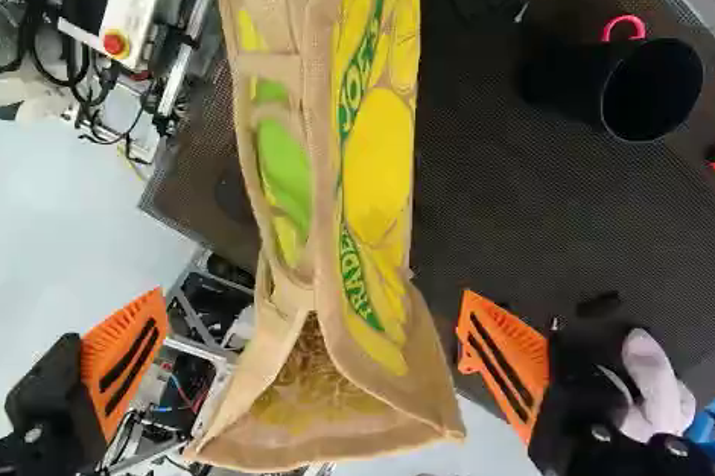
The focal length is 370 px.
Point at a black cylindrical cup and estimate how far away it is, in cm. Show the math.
Position in the image: (636, 90)
Opposite edges: (611, 42), (616, 138)
Size in pixels = sqrt((616 - 611)^2 + (138 - 42)^2) = 96 px
True size ≈ 8.5 cm
Depth = focal length * true size / size in pixels = 370 * 8.5 / 96 = 32.8 cm
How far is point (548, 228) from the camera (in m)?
0.545
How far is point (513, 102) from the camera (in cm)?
47.2
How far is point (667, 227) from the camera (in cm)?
53.6
